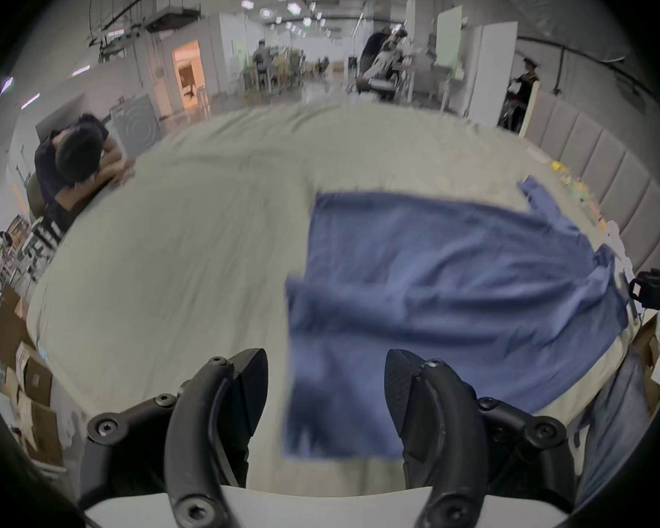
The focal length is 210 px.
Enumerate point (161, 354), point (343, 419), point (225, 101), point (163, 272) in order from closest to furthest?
point (343, 419)
point (161, 354)
point (163, 272)
point (225, 101)

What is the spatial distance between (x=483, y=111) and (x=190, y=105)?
7506 millimetres

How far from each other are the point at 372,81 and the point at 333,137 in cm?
370.7

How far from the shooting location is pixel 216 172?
0.35 meters

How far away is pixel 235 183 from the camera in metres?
0.33

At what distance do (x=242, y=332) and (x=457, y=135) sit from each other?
0.78m

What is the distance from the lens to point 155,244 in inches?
9.65

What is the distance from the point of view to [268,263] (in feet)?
0.73

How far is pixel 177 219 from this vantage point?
0.28 metres

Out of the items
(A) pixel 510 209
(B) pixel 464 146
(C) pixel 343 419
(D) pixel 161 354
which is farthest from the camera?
(B) pixel 464 146

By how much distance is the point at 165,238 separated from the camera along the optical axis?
0.823 feet

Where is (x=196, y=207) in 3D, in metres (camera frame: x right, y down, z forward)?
(-0.217, -0.091, 0.290)

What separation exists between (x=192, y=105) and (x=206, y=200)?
743.7cm

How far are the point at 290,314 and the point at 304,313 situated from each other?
13 millimetres

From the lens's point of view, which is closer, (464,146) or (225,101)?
(464,146)

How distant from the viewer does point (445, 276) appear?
0.21m

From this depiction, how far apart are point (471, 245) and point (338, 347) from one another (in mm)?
209

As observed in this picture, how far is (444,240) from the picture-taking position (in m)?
0.24

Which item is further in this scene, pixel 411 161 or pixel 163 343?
pixel 411 161

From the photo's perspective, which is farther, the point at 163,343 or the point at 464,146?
the point at 464,146

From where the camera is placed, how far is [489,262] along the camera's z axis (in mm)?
220

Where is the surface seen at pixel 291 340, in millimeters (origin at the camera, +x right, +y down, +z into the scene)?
(-33, 67, 174)

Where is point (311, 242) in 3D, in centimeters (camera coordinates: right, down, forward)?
(-2.2, -2.4, 23.9)
